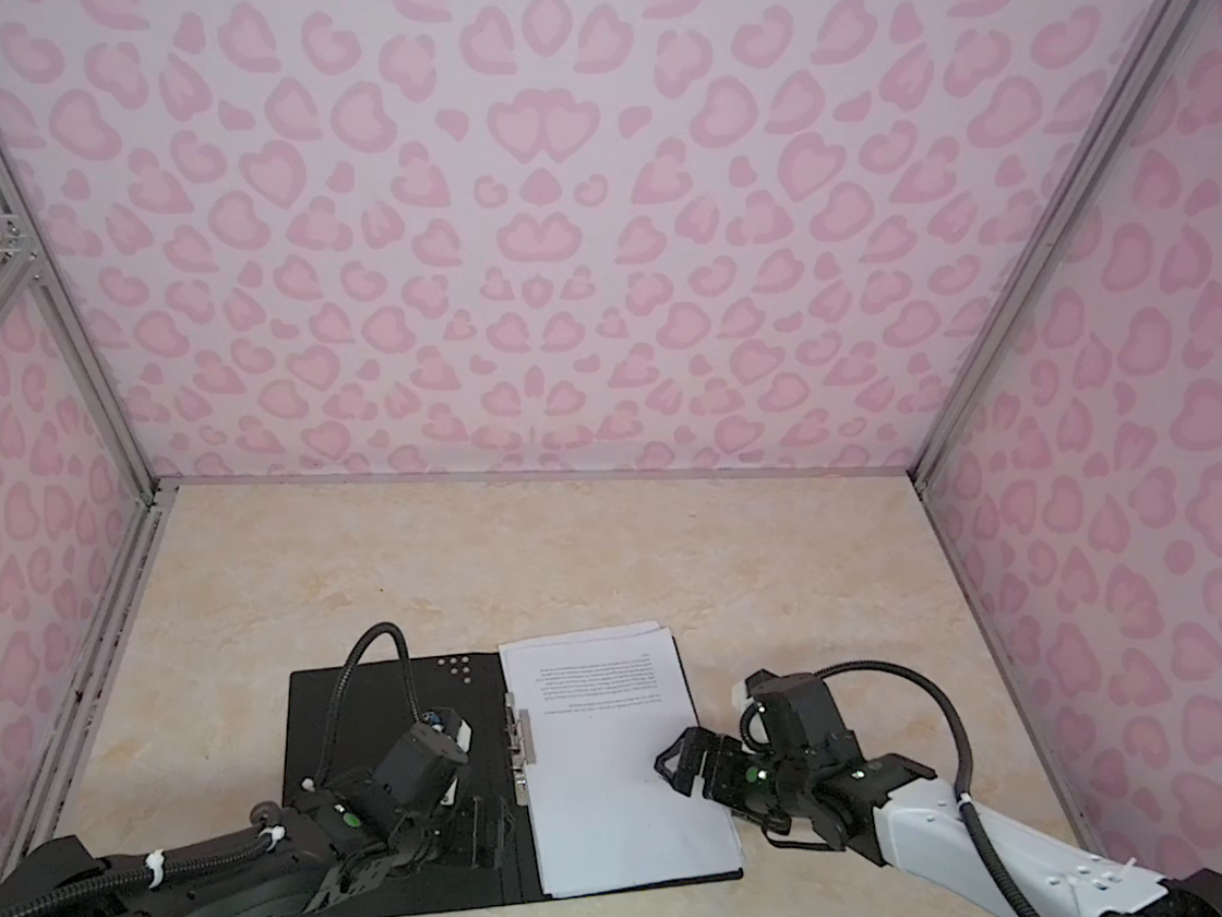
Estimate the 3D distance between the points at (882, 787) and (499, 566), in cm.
60.8
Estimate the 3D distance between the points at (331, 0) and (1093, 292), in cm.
88.3
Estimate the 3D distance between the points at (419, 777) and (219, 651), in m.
0.477
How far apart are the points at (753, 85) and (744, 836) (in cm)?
80.1
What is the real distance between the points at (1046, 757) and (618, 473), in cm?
66.1
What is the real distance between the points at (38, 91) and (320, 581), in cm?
63.2
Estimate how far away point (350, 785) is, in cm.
69.5
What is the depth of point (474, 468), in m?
1.268
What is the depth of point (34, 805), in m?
0.966
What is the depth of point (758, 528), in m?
1.190
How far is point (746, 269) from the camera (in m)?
1.013
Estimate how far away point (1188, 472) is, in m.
0.811
